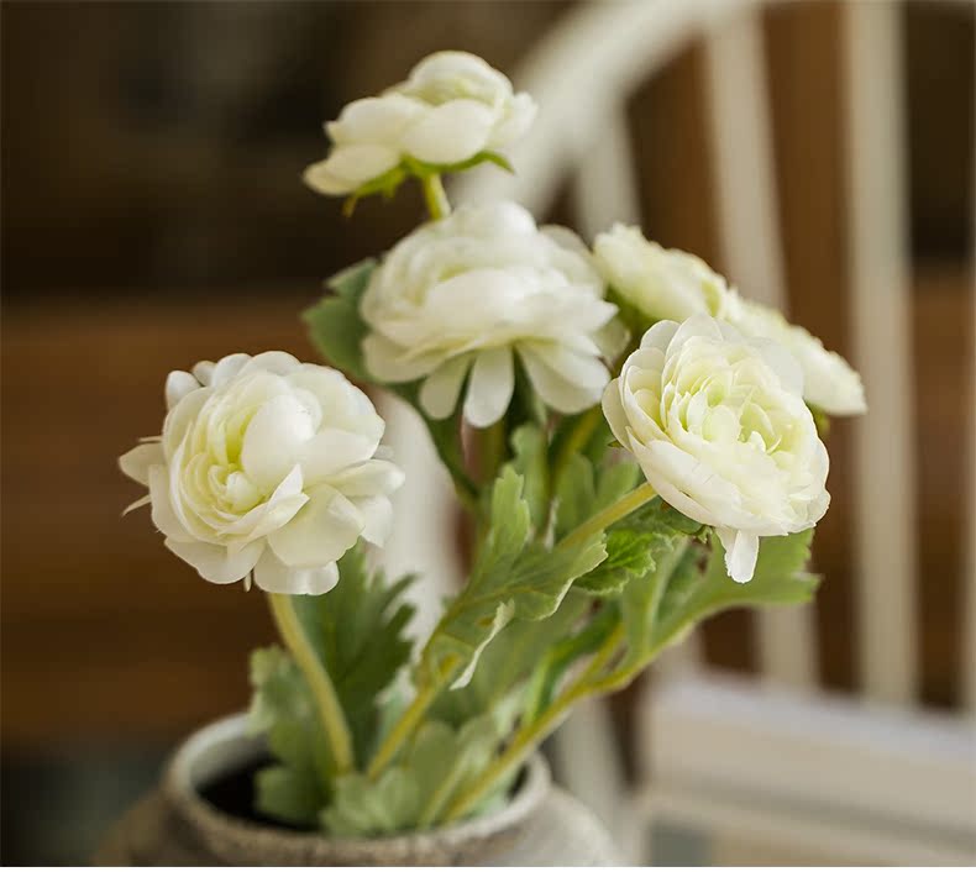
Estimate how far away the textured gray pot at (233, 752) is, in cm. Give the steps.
Edges: (94, 859), (623, 863)
Actual span ~ 14.2 cm
Span in the image = sqrt((623 - 94)**2 + (863 - 859)**2) = 529 px
Focal length ~ 2480 px
Depth = focal length * actual span / span in the image = 2480 * 14.2 / 529 = 66.6 cm
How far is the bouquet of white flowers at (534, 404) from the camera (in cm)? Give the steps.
Edges: (707, 270), (258, 813)
Actual span ~ 17.5 cm
Span in the image = sqrt((707 - 258)**2 + (813 - 270)**2) = 705 px
Depth = focal length * actual span / span in the image = 2480 * 17.5 / 705 = 61.6 cm
